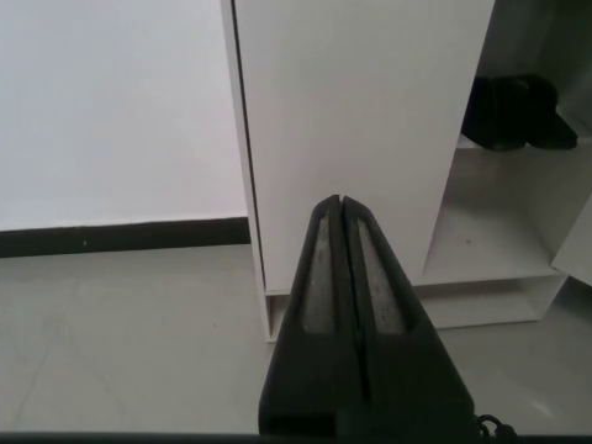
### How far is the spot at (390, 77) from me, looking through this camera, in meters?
0.378 meters

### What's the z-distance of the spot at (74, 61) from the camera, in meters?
0.599 meters

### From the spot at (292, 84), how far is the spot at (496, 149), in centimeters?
27.9 centimeters

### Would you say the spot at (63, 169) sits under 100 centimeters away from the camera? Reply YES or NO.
YES

